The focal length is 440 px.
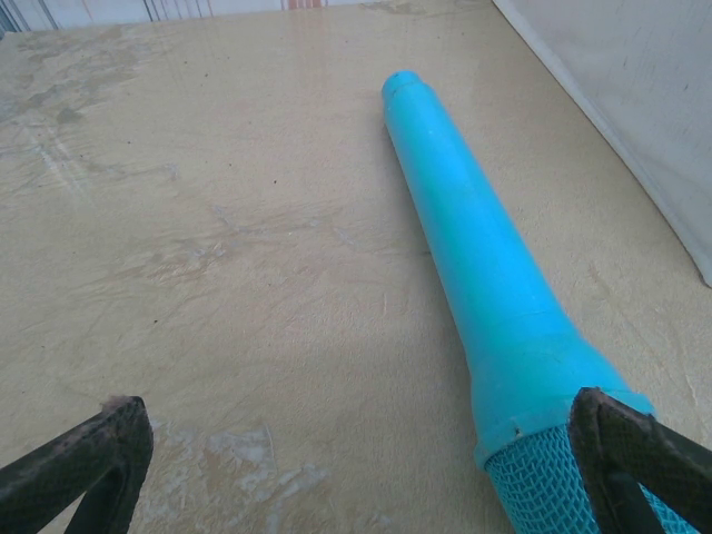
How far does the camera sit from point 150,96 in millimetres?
289

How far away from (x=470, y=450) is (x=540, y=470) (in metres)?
0.04

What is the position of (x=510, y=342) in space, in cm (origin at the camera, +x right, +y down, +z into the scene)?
(4.8, 2.4, 13.1)

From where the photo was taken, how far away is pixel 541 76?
283 mm

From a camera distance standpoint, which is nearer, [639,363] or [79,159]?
[639,363]

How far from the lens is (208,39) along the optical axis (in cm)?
33.6

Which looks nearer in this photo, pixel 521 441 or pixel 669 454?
pixel 669 454

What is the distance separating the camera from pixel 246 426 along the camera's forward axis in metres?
0.15

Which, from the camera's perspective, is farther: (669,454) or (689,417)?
(689,417)

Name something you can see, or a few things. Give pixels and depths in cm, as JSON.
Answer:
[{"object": "light-blue cylinder", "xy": [478, 255], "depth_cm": 15.6}]

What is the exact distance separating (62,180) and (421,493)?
9.50 inches

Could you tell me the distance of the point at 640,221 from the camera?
0.20m

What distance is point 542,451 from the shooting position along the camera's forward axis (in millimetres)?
108

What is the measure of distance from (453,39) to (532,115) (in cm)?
10.4

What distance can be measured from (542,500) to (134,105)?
1.008 ft

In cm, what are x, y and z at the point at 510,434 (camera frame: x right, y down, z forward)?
(4.2, 4.5, 11.3)

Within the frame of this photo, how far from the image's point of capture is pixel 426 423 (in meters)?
0.15

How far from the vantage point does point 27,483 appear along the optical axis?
0.06 m
